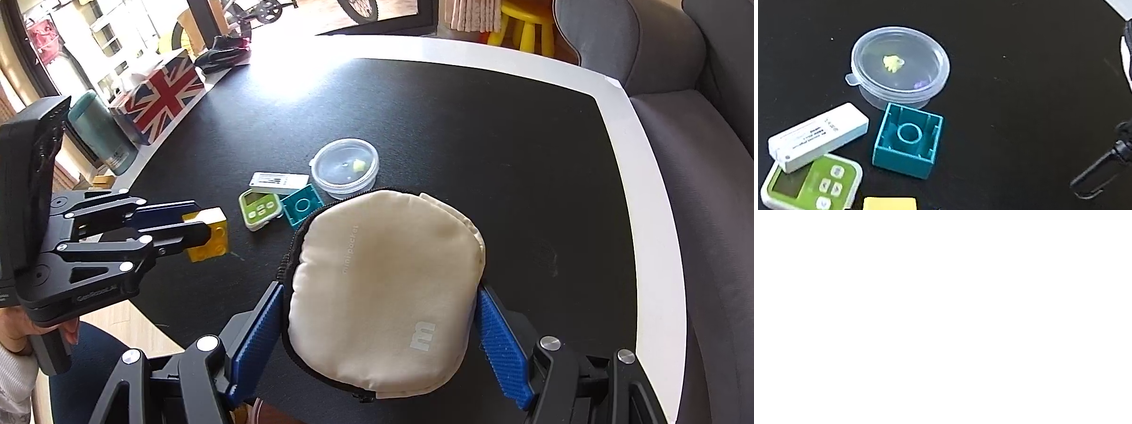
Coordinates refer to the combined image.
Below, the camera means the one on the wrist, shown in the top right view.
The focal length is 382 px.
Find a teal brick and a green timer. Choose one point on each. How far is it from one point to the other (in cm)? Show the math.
Teal brick: pixel (908, 139), depth: about 20.9 cm
Green timer: pixel (812, 191), depth: about 19.2 cm
Gap across the image: about 5.6 cm
Depth gap = 20.9 - 19.2 = 1.7 cm
Distance = sqrt(gap across the image^2 + depth gap^2) = sqrt(5.6^2 + 1.7^2) = 5.9 cm
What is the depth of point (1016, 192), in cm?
21.5
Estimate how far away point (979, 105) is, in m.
0.25
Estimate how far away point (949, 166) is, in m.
0.22
